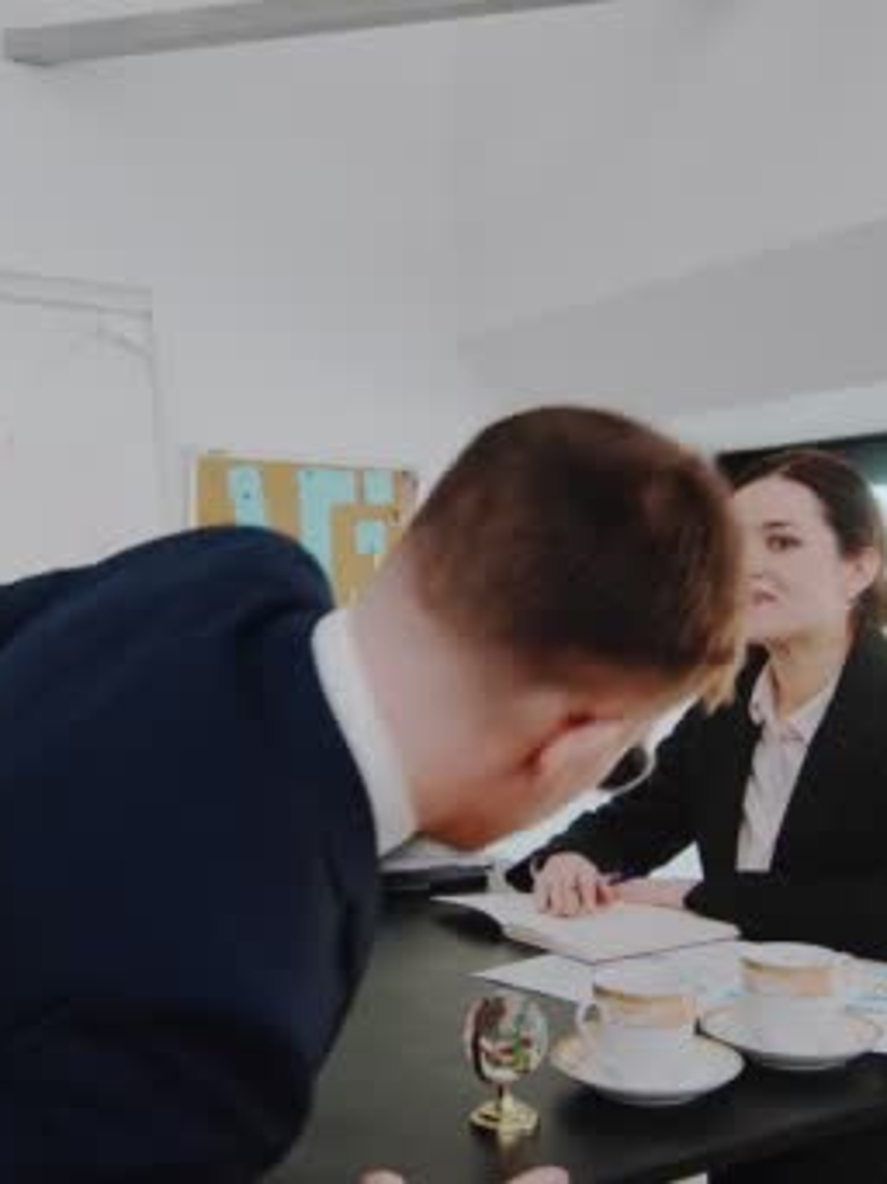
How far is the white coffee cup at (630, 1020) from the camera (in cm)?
108.6
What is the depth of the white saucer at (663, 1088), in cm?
108.9
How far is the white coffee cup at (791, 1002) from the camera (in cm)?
118.7
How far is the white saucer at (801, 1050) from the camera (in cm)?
116.4
